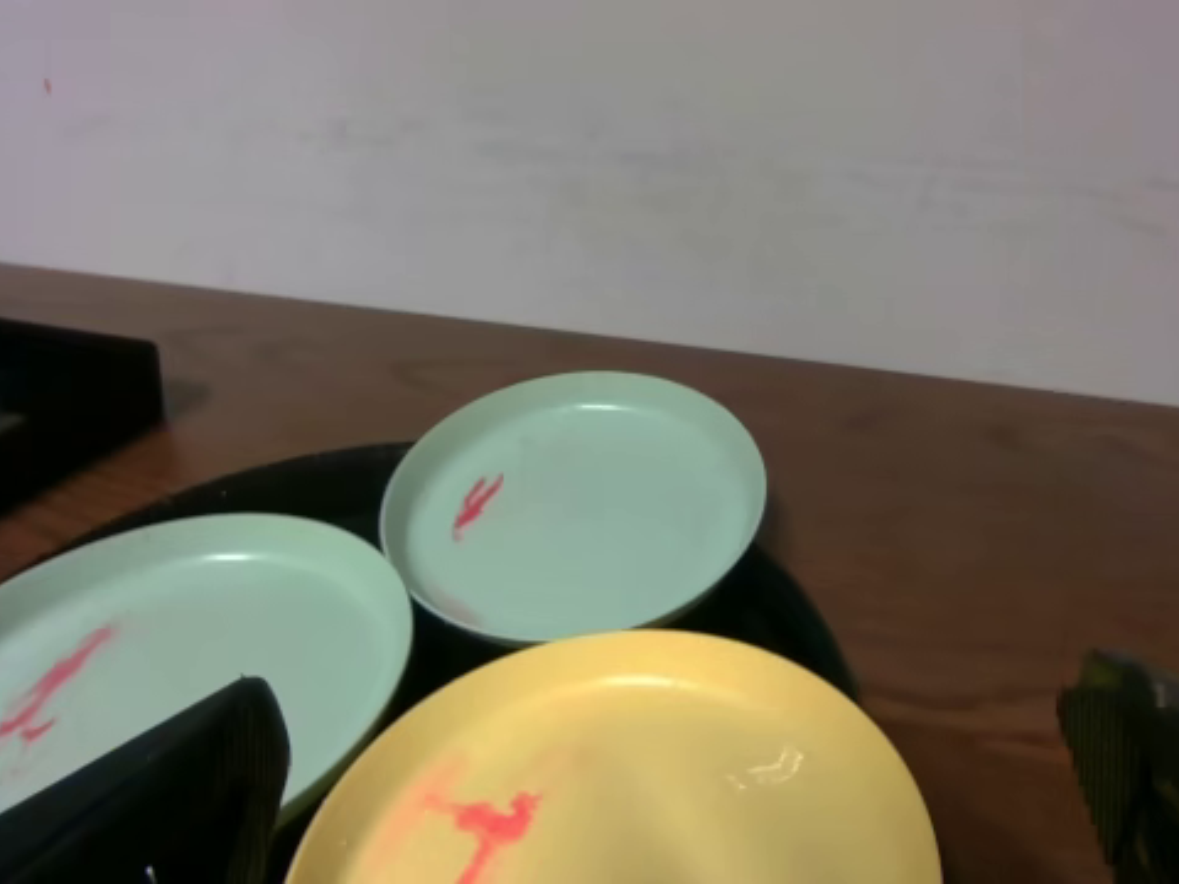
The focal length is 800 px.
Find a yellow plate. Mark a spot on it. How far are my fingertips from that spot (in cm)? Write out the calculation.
Where the fingertips would meet: pixel (652, 731), depth ≈ 9.5 cm
Yellow plate: pixel (637, 757), depth ≈ 27.3 cm
Forward = object depth − fingertip depth = 27.3 − 9.5 = 17.8 cm
Right of the fingertips ≈ -0.5 cm
Down from the fingertips ≈ 7.5 cm
Distance = √(forward² + right² + down²) = √(17.8² + (-0.5)² + 7.5²) = 19.3 cm
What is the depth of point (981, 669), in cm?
32.7
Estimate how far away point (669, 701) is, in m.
0.291
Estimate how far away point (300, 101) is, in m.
0.601
